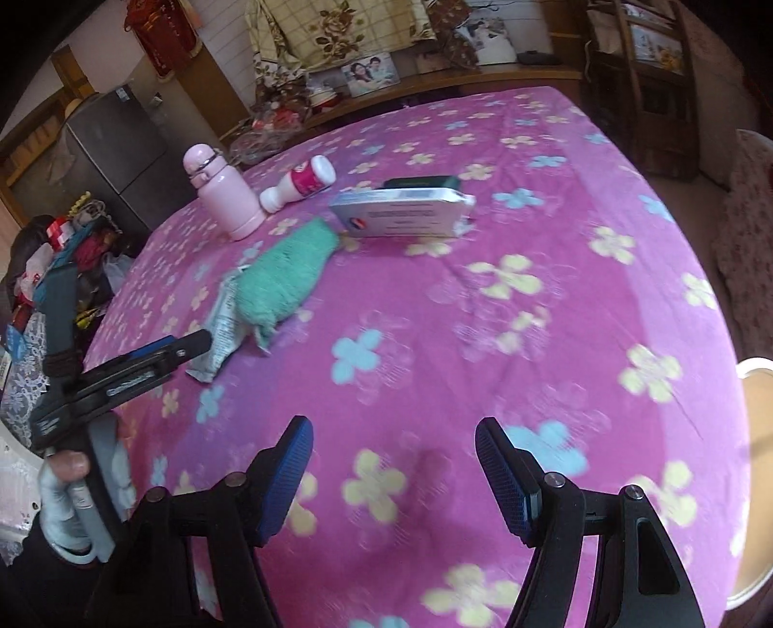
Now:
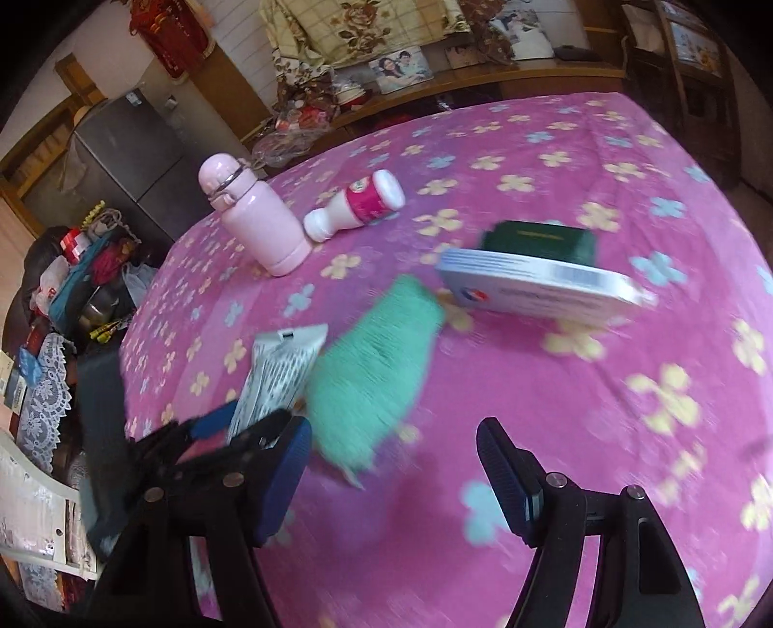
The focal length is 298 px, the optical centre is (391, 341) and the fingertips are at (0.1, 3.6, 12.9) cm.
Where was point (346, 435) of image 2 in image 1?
[256, 298]
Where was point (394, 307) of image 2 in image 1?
[302, 232]
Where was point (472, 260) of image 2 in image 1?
[351, 197]
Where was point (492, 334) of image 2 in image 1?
[371, 249]
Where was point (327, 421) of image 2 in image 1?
[244, 289]
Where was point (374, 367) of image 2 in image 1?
[281, 263]
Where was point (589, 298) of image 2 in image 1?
[424, 206]
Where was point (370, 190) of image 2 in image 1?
[308, 169]
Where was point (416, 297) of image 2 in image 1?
[319, 228]
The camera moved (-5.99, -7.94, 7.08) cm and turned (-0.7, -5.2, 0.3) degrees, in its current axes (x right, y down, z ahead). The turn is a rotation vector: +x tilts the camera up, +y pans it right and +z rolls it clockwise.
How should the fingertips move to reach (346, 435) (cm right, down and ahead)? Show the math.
Same point in image 1: (256, 298)
Lens distortion: small
Corrected for the turn = (256, 298) rotated by (0.7, 5.2, -0.3) degrees = (287, 296)
Disparity in y = 296 - 435 = -139 px
Pixels from centre = 296 - 341 = -45 px
Depth = (focal length * move down - pixels from centre * move ahead) / disparity = (298 * (-7.94) - (-45) * 7.08) / (-139) = (-2366.12 - (-318.6)) / (-139) = -2047.52 / (-139) = 14.7 cm
Right of the camera ≈ -2.3 cm
Down from the camera ≈ 4.8 cm
Offset = (right, down, depth) - fingertips = (-2.3, 4.8, 14.7) - (0.1, 3.6, 12.9) = (-2.4, 1.2, 1.8) cm
Between the fingers? maybe
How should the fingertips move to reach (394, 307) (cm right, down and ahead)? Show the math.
Same point in image 1: (302, 232)
Lens distortion: too large to triangulate
Depth ≈ 18.2 cm
Right of the camera = (x - centre x) * depth / focal length = (394 - 391) * 18.2 / 298 = 0.2 cm
Down from the camera = (y - centre y) * depth / focal length = (307 - 341) * 18.2 / 298 = -2.1 cm
Offset = (right, down, depth) - fingertips = (0.2, -2.1, 18.2) - (0.1, 3.6, 12.9) = (0.1, -5.7, 5.3) cm
Between the fingers? no
